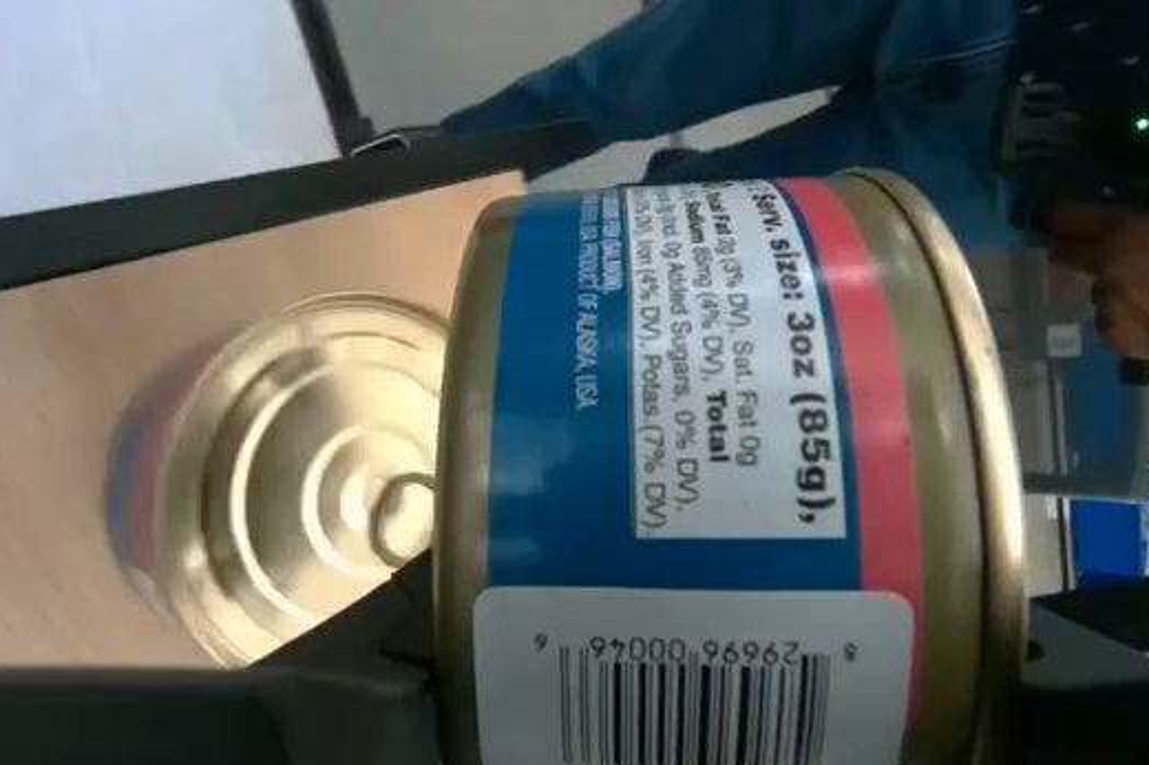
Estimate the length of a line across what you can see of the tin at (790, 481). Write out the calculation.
True size ≈ 5.3 cm
Opposite edges: (438, 481), (1019, 481)
Size in the image = 1019 - 438 = 581 px
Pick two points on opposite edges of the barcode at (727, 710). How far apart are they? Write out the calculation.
True size ≈ 2.3 cm
Opposite edges: (560, 705), (825, 714)
Size in the image = √((825 - 560)² + (714 - 705)²) = 265 px
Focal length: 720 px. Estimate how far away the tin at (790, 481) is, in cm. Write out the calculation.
Distance from the camera = focal length × true size / size in the image = 720 × 5.3 / 581 = 6.6 cm
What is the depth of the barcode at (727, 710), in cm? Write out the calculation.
Distance from the camera = focal length × true size / size in the image = 720 × 2.3 / 265 = 6.2 cm
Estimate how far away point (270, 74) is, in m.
0.328
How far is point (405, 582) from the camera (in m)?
0.074
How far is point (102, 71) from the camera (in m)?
0.277
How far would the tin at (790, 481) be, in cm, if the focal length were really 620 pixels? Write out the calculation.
Distance from the camera = focal length × true size / size in the image = 620 × 5.3 / 581 = 5.7 cm
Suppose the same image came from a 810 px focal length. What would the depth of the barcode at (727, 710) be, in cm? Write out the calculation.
Distance from the camera = focal length × true size / size in the image = 810 × 2.3 / 265 = 7.0 cm
